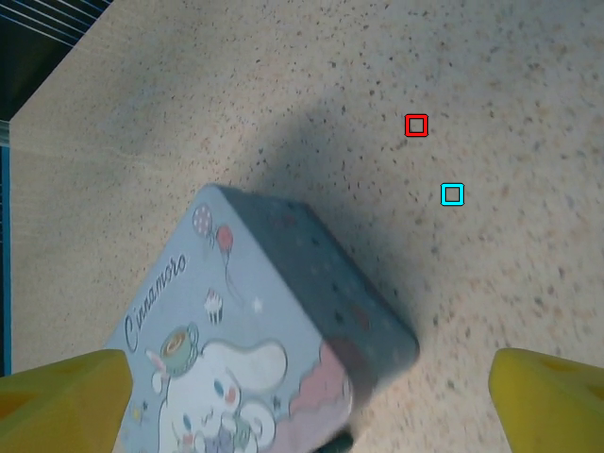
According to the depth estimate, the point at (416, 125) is 8 inches from the camera.
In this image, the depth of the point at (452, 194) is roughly 7 inches.
